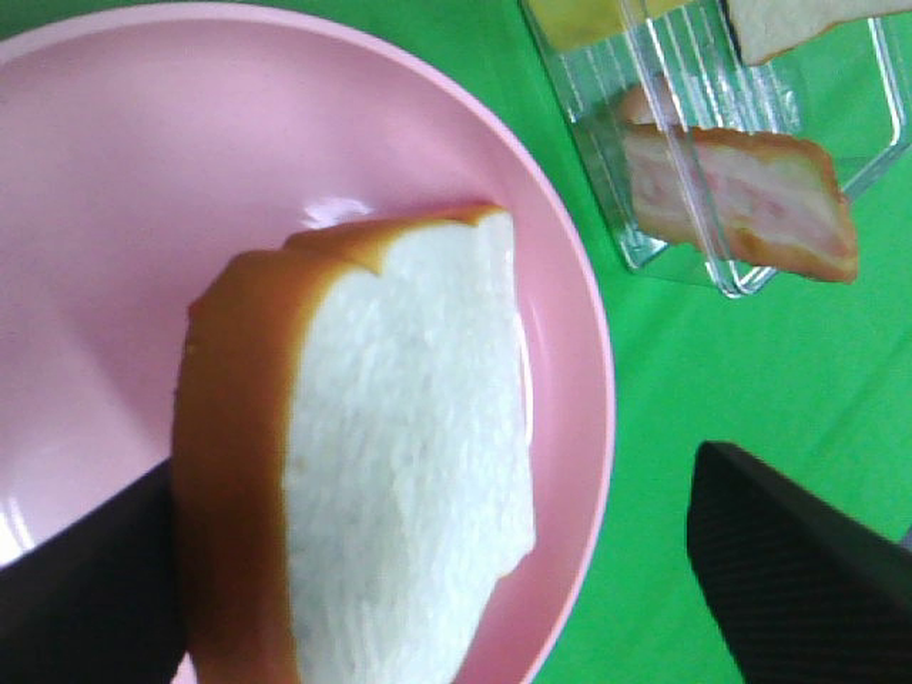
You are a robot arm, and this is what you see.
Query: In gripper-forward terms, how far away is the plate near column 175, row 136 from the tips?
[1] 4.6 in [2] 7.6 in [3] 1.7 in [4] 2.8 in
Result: [4] 2.8 in
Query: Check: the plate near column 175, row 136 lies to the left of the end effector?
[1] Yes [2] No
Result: [1] Yes
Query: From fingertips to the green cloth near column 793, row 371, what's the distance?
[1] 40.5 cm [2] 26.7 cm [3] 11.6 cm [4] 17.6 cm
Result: [2] 26.7 cm
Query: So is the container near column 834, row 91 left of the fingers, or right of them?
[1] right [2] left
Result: [1] right
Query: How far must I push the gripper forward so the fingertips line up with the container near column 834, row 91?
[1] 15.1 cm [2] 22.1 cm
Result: [2] 22.1 cm
